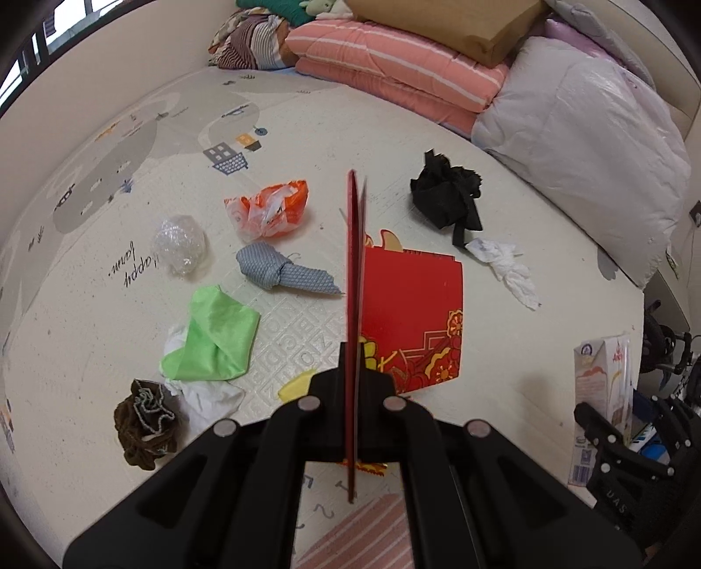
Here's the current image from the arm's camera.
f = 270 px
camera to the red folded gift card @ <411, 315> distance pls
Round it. about 15 centimeters
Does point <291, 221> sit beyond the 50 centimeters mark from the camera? no
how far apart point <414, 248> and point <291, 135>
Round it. about 31 centimeters
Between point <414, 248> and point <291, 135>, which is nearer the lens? point <414, 248>
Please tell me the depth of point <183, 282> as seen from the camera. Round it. about 29 centimeters
